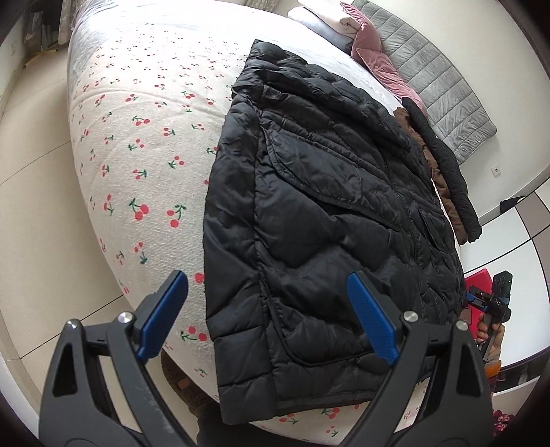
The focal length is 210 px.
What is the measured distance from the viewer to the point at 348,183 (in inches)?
8.36

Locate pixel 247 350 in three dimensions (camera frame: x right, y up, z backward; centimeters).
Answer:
(-1.1, -6.9, -9.3)

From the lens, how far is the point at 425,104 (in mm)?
1208

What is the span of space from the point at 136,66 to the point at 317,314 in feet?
1.146

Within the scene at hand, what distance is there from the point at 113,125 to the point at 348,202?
0.770 feet

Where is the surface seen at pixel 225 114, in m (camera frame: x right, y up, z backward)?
(-0.047, 0.115, -0.212)

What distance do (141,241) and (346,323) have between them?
160 millimetres

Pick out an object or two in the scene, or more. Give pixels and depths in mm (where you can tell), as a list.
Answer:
- tiled floor (31, 220)
- grey headboard (443, 82)
- black quilted puffer jacket (327, 206): 186 mm

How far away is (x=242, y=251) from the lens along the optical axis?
0.128 m

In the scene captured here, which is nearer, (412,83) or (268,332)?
(268,332)

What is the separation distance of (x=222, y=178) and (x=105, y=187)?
0.099m

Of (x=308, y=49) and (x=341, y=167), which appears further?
(x=308, y=49)

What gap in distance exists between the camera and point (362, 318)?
0.085m

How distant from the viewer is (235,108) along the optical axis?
19.8cm

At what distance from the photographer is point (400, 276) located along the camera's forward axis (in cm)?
17.9

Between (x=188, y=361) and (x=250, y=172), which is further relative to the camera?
(x=250, y=172)

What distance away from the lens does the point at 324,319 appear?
0.131 meters

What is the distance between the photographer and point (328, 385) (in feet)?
0.338
